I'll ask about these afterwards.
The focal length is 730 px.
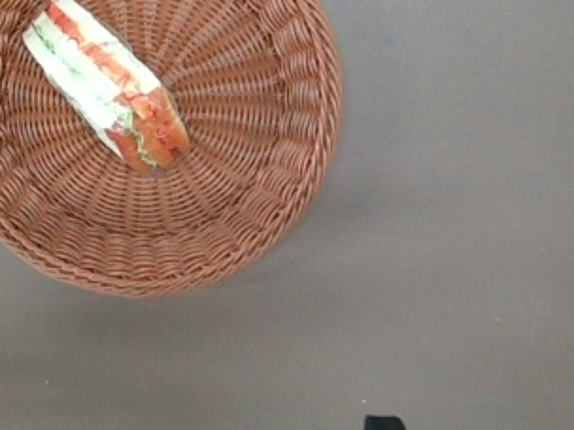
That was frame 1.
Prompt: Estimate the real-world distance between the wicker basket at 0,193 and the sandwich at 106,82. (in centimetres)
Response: My estimate is 14.9 cm.

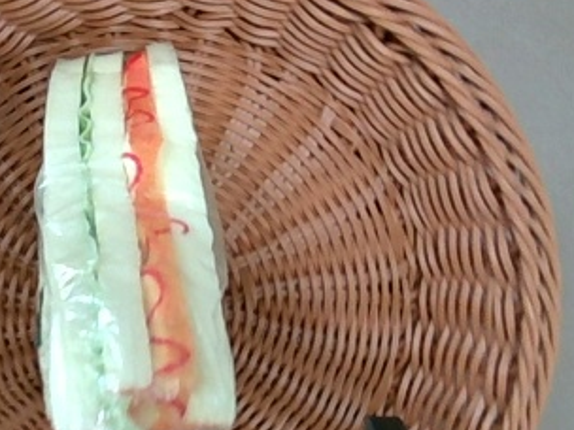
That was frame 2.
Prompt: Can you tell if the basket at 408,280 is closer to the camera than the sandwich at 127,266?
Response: no

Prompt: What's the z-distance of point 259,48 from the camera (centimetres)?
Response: Roughly 28.5 cm from the viewpoint.

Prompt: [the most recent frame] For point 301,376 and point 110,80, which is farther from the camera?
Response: Point 301,376, it's more distant.

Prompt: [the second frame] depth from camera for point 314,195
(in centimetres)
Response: Around 29.8 cm.

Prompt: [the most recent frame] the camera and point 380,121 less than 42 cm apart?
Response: yes

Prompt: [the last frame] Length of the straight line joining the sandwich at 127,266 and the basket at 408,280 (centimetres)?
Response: About 14.3 cm, straight-line.

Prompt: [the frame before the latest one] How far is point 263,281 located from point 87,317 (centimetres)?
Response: I get 15.2 cm.

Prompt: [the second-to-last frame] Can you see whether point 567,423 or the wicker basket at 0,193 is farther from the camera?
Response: Point 567,423 is more distant.

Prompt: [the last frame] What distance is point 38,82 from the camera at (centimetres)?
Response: The depth is 27.7 cm.

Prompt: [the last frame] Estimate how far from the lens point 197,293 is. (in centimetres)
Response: 20.4 cm or so.

